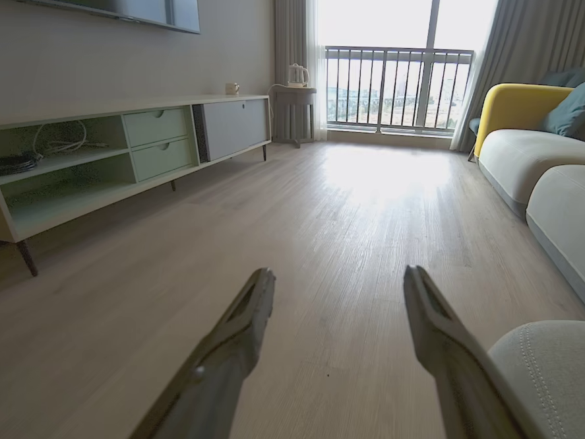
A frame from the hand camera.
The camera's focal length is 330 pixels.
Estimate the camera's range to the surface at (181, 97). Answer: Around 2.11 m.
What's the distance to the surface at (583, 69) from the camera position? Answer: Approximately 2.31 m.
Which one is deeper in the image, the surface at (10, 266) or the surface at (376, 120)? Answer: Farther: the surface at (376, 120)
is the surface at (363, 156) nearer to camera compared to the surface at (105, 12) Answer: No.
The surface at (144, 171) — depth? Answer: Around 1.59 m.
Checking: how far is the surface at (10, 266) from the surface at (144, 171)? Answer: ~0.60 m
